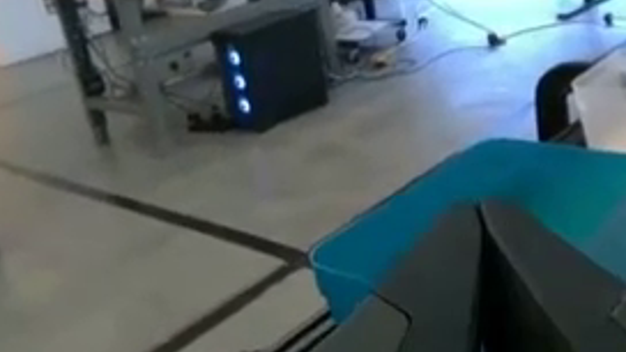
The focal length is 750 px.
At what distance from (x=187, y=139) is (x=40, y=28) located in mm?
2134

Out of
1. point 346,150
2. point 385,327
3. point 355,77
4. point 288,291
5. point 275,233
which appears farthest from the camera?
point 355,77

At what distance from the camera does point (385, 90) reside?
3.581 metres

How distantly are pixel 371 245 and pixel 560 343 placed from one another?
376 millimetres

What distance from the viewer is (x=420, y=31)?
14.651 feet

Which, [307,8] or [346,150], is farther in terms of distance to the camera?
[307,8]

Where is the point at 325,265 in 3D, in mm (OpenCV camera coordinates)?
(8, 47, 406)

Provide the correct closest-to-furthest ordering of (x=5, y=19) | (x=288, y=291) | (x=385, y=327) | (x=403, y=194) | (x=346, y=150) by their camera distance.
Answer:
(x=385, y=327) < (x=403, y=194) < (x=288, y=291) < (x=346, y=150) < (x=5, y=19)

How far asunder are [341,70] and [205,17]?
0.857 meters

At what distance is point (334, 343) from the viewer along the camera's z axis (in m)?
0.067

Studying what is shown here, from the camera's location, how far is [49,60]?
17.927 feet

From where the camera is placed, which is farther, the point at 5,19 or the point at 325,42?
the point at 5,19

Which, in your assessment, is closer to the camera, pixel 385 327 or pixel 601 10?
pixel 385 327

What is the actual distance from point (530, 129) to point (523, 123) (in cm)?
9.7

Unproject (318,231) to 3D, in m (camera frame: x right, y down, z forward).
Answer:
(0.026, 0.167, 2.355)

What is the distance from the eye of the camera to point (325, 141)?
10.185ft

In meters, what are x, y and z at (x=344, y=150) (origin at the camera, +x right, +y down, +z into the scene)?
(0.130, -0.102, 2.947)

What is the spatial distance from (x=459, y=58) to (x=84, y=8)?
1.848 m

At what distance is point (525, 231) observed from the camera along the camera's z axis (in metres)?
0.091

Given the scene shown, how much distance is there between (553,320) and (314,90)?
3.448 metres

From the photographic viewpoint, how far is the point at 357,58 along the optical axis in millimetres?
4077

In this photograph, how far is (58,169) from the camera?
3424 mm

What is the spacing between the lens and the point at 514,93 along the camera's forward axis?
3.162 metres
